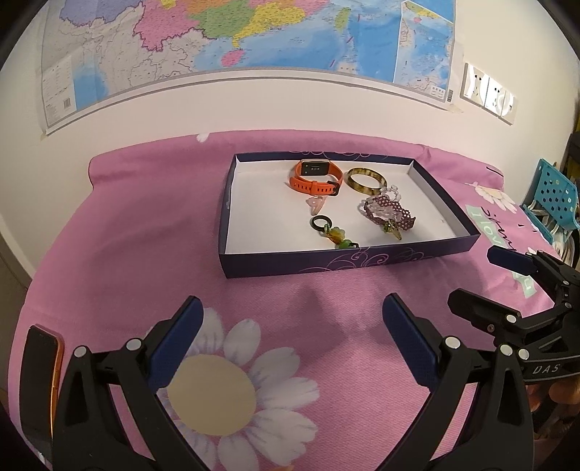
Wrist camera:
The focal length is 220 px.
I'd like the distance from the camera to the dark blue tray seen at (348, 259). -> 0.189 m, roughly.
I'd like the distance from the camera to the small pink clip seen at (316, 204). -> 0.257 m, roughly.
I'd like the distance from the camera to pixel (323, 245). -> 0.219 m, roughly.
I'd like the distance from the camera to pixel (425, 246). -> 0.195 m, roughly.
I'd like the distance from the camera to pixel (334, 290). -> 0.185 m, roughly.
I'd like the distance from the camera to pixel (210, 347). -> 0.140 m, roughly.
